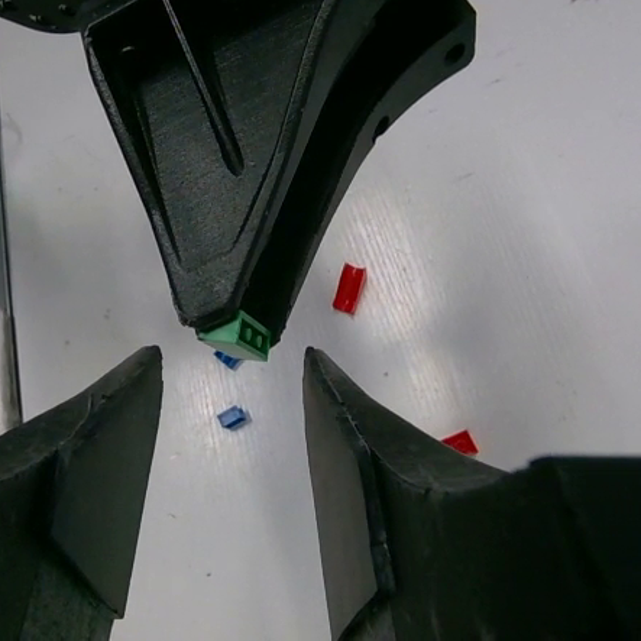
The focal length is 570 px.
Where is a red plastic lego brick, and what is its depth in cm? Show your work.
Pixel: (352, 279)
Edges: (344, 311), (356, 268)
Apparent size = sqrt((356 - 344)^2 + (311 - 268)^2) = 45 px
Actual size: about 3.2 cm
Distance = focal length * actual size / apparent size = 570 * 3.2 / 45 = 40.5 cm
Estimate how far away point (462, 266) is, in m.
0.406
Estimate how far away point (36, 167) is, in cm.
53.0
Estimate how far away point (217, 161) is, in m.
0.133
